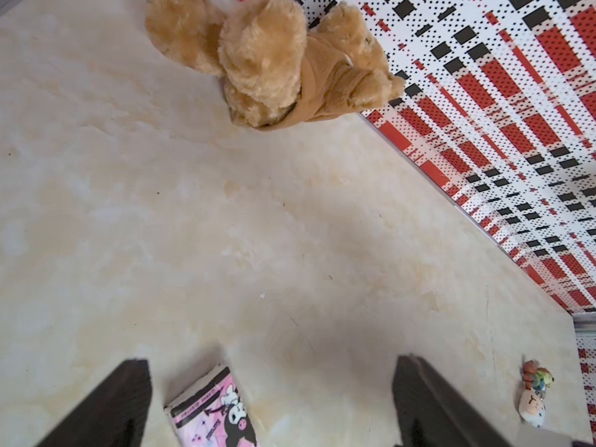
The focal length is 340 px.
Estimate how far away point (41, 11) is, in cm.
31.5
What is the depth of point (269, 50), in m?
0.240
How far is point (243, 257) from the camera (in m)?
0.352
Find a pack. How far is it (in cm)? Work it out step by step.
Pixel: (217, 429)
Endpoints: (181, 445), (248, 416)
Apparent span = √((248 − 181)² + (445 − 416)²) = 73 px
Actual span ≈ 5.4 cm
Depth = focal length × actual span ÷ apparent span = 340 × 5.4 ÷ 73 = 25.2 cm
